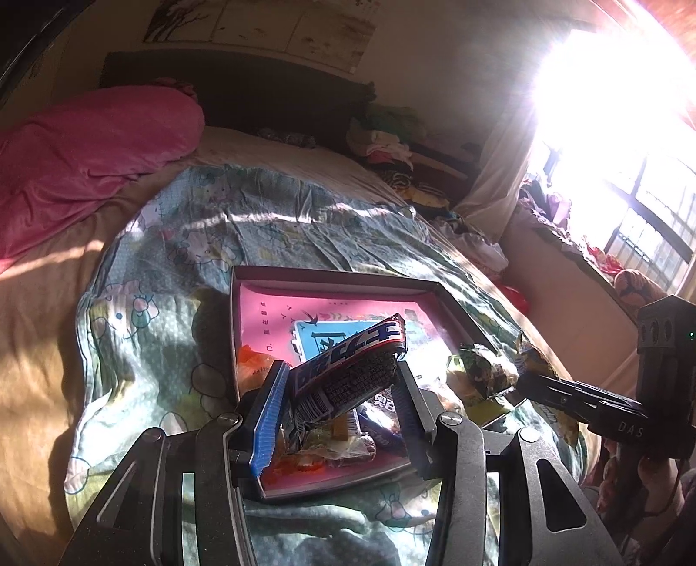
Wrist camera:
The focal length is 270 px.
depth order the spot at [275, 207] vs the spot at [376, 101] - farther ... The spot at [376, 101]
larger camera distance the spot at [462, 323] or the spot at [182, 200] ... The spot at [182, 200]
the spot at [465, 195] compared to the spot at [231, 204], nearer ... The spot at [231, 204]
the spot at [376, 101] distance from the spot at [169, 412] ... 226.2 cm
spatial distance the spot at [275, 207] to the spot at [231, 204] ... 9.1 cm
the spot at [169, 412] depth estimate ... 15.6 cm
